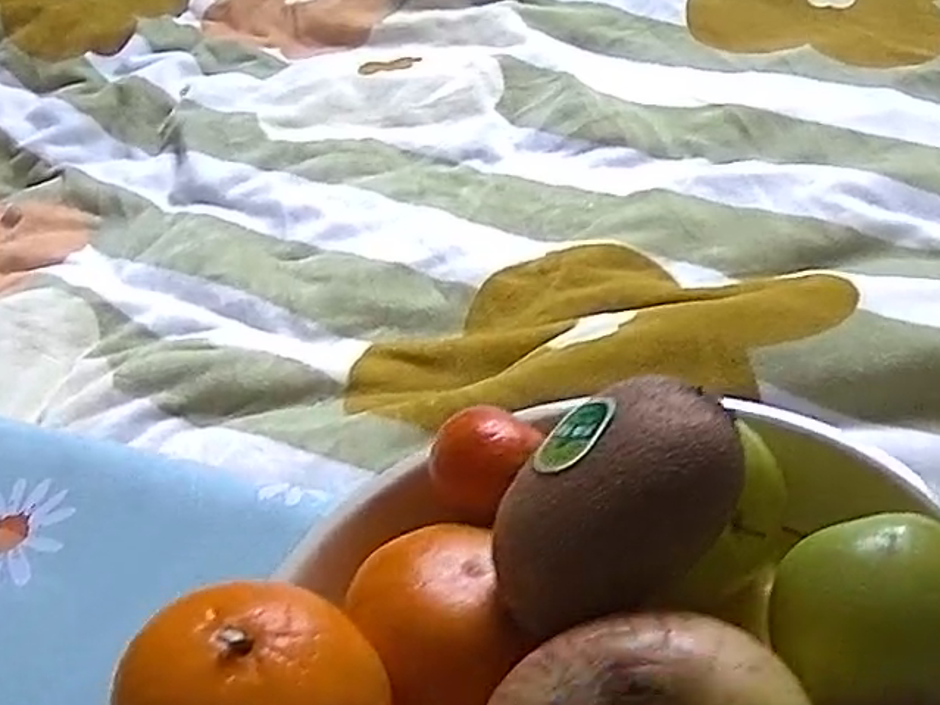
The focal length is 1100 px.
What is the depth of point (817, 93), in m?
0.845
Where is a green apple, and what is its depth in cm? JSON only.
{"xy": [880, 608], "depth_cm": 24.2}
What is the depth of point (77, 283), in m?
0.785
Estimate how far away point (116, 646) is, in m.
0.313
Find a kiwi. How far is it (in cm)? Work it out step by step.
Pixel: (636, 482)
Opposite edges: (509, 610), (718, 401)
Size in the image = sqrt((718 - 509)**2 + (610 - 401)**2) = 296 px
Actual size ~ 6.4 cm
Depth = focal length * actual size / size in the image = 1100 * 6.4 / 296 = 23.8 cm
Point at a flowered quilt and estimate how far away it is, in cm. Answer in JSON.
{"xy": [227, 169], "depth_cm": 87.5}
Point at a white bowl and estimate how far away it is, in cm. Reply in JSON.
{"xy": [831, 482], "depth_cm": 29.2}
